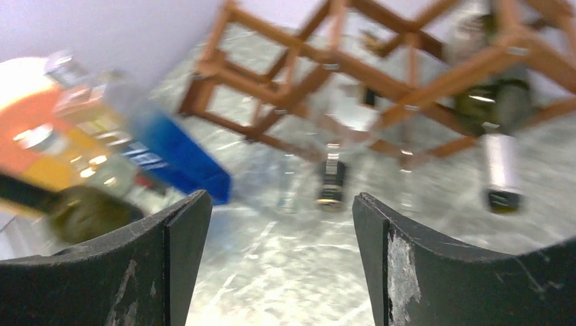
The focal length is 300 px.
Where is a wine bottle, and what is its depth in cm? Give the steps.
Position in the image: (85, 213)
Edges: (64, 241), (73, 186)
Size in pixels = √((73 - 64)² + (241 - 186)²) = 56 px
Physical size ≈ 6.4 cm
Distance = focal length × physical size / size in pixels = 300 × 6.4 / 56 = 34.3 cm
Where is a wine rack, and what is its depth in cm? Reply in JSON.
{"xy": [519, 45], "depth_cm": 23.2}
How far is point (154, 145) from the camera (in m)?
0.361
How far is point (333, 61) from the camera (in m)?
0.288
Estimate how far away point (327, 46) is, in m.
0.293
